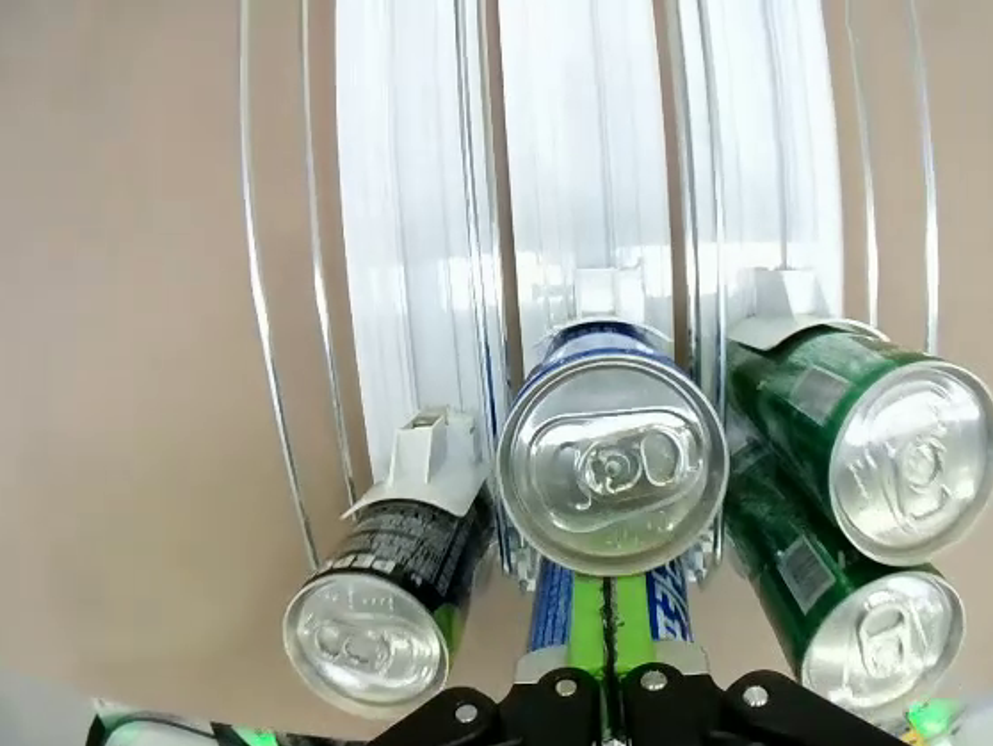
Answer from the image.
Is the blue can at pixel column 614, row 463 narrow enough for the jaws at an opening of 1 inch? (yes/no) No
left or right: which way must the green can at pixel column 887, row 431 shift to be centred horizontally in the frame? Left
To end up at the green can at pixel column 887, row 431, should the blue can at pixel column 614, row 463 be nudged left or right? Right
